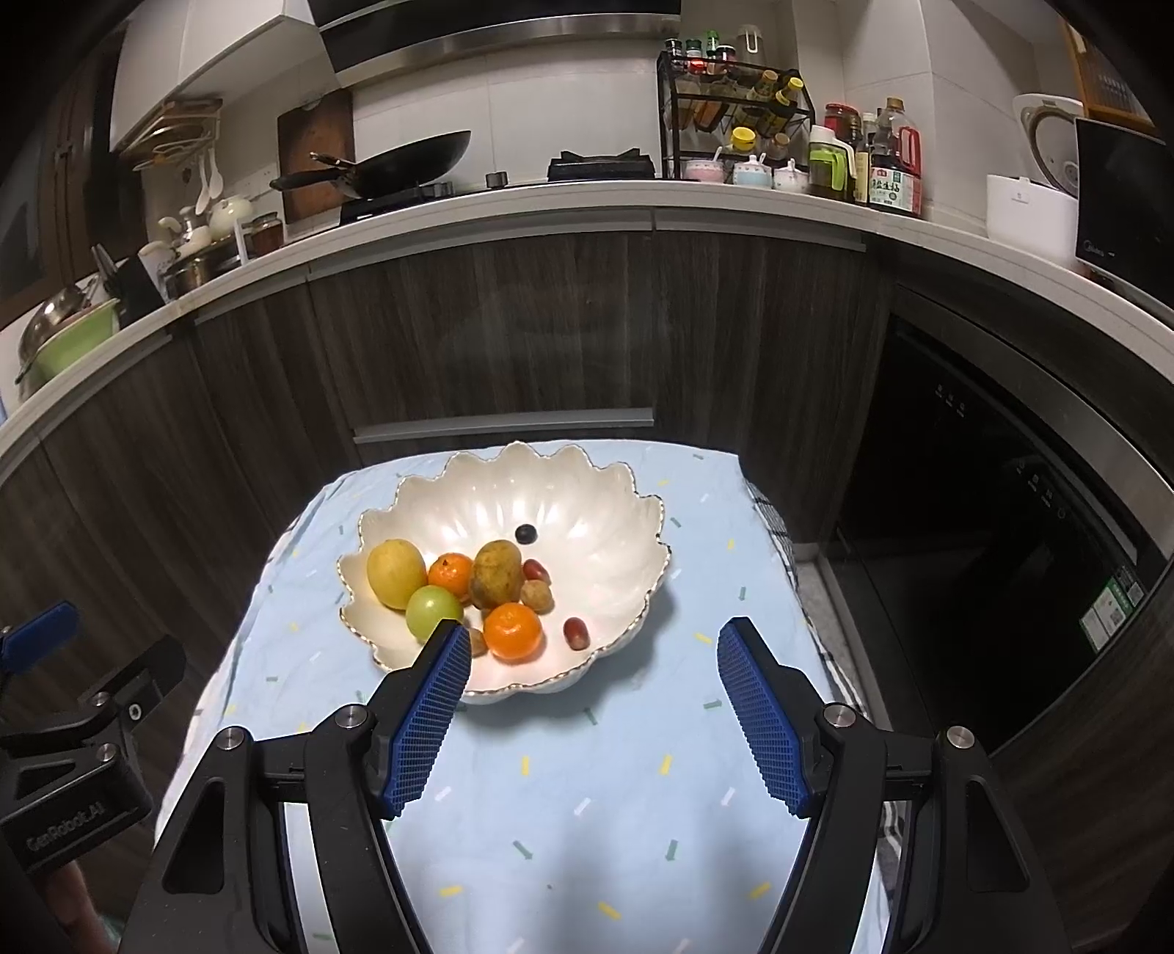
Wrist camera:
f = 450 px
From the image, the width of the bigger orange at (511, 627) is estimated at 44 mm.
When the brownish oval fruit at (536, 594) and the bowl at (601, 548) are compared by camera distance, the farther is the bowl.
Of the bigger orange at (511, 627) and the wok, the camera is farther from the wok.
